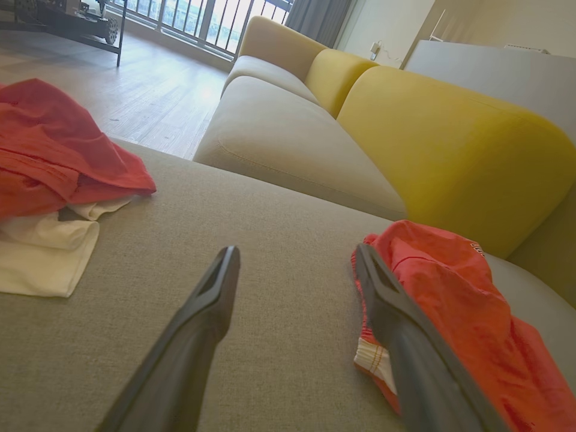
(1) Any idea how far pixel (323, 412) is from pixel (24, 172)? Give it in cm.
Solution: approximately 27.5 cm
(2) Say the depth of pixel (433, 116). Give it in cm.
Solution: approximately 86.1 cm
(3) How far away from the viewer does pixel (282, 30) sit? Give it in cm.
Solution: approximately 235.2 cm
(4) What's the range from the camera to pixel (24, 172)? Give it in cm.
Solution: approximately 21.1 cm
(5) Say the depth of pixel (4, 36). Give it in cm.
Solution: approximately 151.3 cm
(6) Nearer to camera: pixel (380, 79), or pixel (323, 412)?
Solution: pixel (323, 412)
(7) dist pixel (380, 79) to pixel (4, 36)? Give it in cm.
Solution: approximately 200.5 cm
